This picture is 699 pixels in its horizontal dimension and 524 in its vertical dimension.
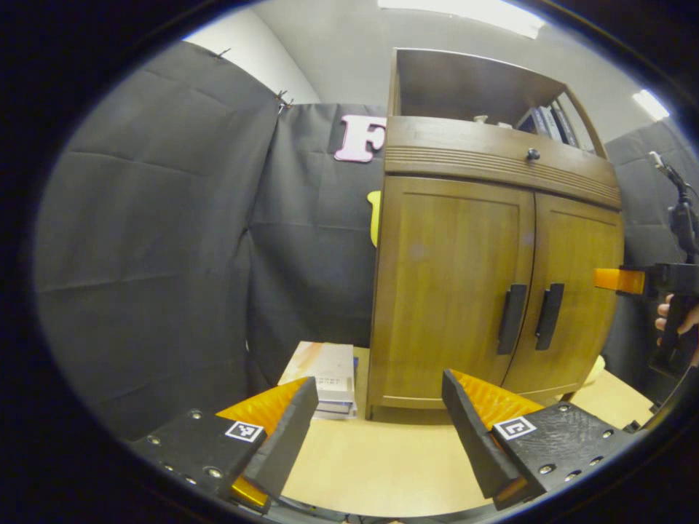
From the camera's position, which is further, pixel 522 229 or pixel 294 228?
pixel 294 228

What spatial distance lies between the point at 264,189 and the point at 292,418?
0.955m

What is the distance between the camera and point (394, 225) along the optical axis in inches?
14.20

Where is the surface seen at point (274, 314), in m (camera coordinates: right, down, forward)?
(-0.316, 0.245, 0.910)

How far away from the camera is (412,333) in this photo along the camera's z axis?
0.370m

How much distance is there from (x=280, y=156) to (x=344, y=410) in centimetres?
100.9

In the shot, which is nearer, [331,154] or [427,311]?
[427,311]

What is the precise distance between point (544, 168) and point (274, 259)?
2.974ft

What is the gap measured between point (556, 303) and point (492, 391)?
1.102ft

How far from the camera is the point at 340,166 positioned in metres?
0.840

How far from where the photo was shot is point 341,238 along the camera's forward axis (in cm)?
84.2

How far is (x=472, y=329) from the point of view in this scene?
13.57 inches

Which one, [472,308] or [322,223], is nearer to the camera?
[472,308]

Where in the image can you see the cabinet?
(494, 283)

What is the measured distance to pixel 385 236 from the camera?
1.200ft

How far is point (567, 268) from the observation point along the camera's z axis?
0.285 metres

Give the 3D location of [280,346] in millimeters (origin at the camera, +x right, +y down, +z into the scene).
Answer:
(-305, 407, 917)

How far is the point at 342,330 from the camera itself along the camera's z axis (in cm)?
86.7
